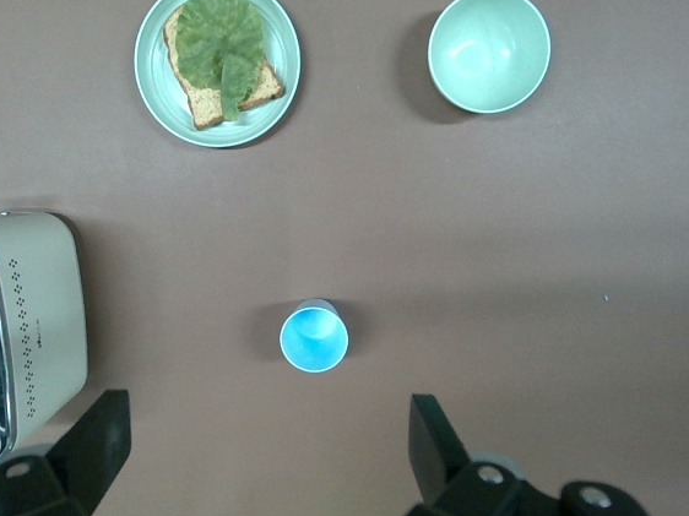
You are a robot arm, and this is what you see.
In the gripper's forward direction, the gap from the tips to the light-blue cup at x=314, y=336 measures 0.431 meters.
I need to move sideways to line up with the light-blue cup at x=314, y=336, and the move is 0.027 meters to the right.
